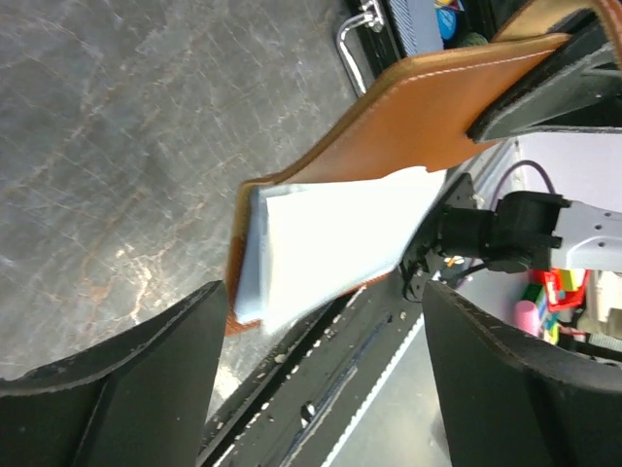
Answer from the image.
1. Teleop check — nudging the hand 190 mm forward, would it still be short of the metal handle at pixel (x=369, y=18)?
Yes.
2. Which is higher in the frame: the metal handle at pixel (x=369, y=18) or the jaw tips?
In the frame, the metal handle at pixel (x=369, y=18) appears higher than the jaw tips.
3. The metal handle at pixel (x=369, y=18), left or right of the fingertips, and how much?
Laterally, the metal handle at pixel (x=369, y=18) lies away from the gripper tips by 39 mm to the right.
